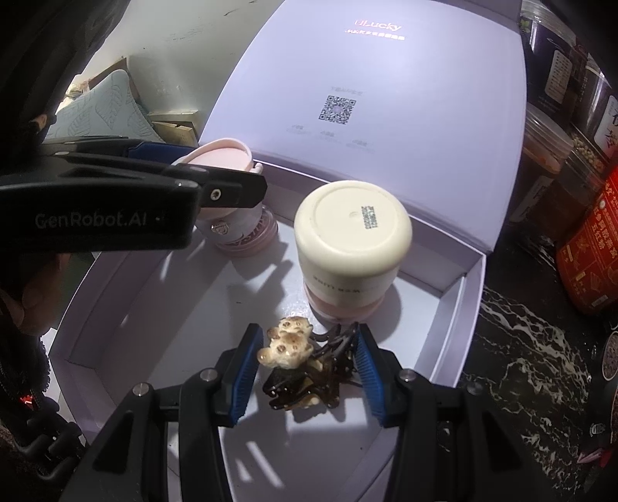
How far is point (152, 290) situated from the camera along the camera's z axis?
182 mm

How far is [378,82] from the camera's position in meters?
0.10

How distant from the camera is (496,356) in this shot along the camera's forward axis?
0.12m

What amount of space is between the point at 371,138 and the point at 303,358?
11.7cm

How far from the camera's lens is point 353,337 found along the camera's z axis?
11.0 cm

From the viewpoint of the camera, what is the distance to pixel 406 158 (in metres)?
0.11

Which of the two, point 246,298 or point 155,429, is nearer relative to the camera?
point 155,429

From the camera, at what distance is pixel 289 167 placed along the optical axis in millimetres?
136

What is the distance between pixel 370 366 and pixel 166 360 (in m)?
0.14

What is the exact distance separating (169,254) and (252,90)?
0.16 meters

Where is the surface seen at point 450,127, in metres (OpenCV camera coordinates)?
(0.073, -0.074, 0.094)

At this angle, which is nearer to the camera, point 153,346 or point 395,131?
point 395,131

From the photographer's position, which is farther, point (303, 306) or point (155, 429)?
point (303, 306)

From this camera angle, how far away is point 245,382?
3.18 inches

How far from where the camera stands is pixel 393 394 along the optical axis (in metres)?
0.07

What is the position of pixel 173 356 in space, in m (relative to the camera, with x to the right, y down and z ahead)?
(-0.096, 0.063, 0.139)

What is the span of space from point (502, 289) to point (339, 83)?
0.18m
